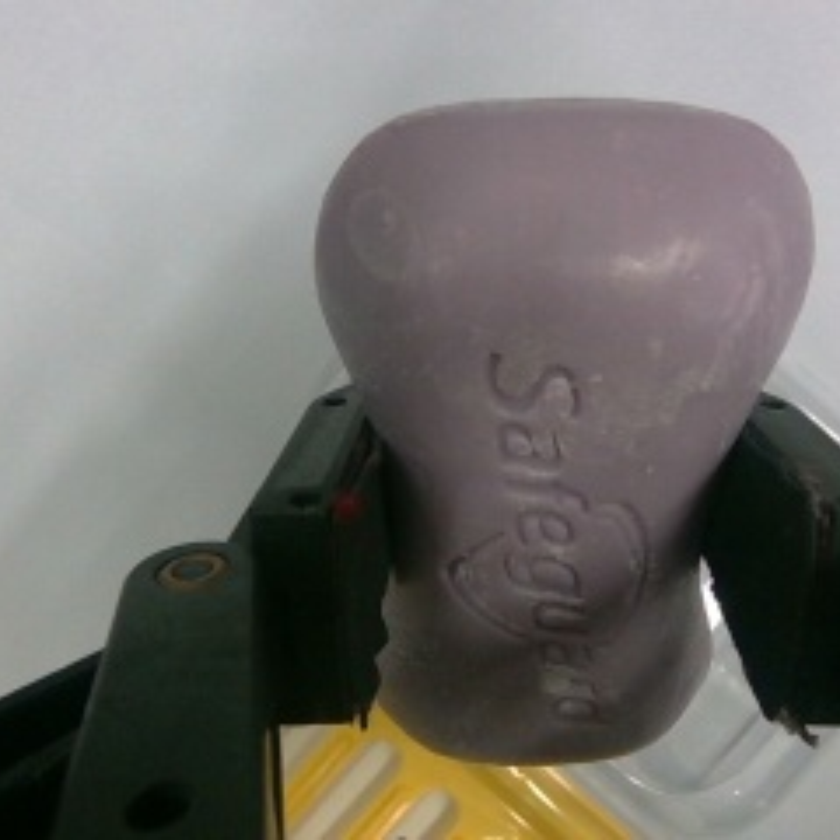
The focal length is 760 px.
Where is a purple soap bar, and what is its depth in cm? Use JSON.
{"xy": [565, 239], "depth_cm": 7.3}
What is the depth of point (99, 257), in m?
0.19
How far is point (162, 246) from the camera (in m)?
0.19
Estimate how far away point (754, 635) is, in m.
0.08
